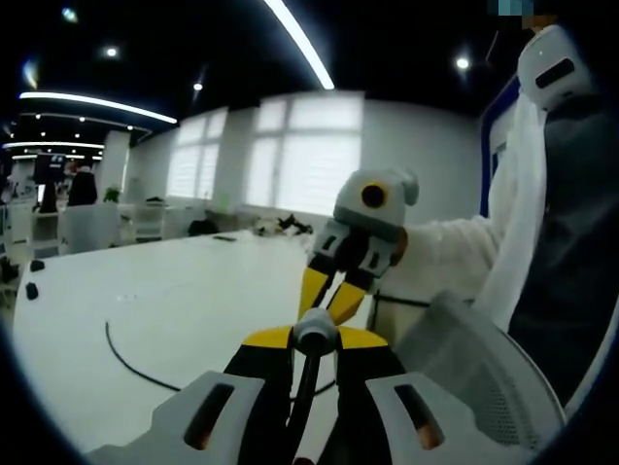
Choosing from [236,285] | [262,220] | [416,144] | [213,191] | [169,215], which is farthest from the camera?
[213,191]

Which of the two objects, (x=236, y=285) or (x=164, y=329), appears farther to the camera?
(x=236, y=285)

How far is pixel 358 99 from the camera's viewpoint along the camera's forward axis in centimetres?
226.0

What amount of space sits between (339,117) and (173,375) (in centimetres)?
282.8

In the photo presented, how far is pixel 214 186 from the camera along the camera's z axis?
10.049 ft

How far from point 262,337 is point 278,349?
0.01m

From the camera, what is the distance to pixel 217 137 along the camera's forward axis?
2.98 metres

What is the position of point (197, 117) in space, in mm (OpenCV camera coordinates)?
(-2175, -2235, 3108)

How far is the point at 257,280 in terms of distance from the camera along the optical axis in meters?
0.75

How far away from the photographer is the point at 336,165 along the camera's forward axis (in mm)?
2448

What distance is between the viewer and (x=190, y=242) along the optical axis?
1127 millimetres

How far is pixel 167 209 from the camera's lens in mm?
2522

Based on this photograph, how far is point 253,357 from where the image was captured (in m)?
0.07

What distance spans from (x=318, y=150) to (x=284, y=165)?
0.51 meters

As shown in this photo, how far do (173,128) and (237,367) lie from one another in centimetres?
498.8

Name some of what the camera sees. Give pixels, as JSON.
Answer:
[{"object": "small white plastic cable gland", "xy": [315, 331]}]

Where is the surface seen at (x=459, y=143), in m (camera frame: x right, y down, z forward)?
(1.870, -1.125, 1.900)

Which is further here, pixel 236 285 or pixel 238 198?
pixel 238 198
